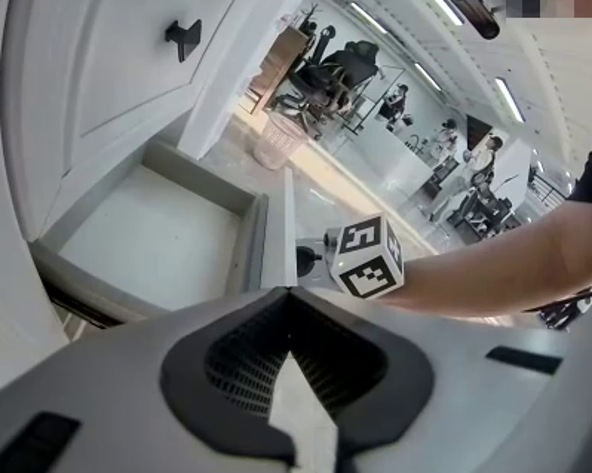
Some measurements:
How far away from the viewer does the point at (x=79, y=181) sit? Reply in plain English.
It's 0.11 m away.
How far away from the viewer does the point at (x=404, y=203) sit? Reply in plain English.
It's 3.14 m away.
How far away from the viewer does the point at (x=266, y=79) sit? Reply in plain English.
It's 1.44 m away.
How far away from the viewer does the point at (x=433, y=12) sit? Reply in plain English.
It's 2.52 m away.
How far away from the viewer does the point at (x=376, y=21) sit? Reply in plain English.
It's 3.96 m away.
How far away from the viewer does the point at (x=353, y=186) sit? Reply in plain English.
It's 2.13 m away.
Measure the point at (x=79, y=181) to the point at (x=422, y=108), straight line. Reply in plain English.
My estimate is 7.13 m.
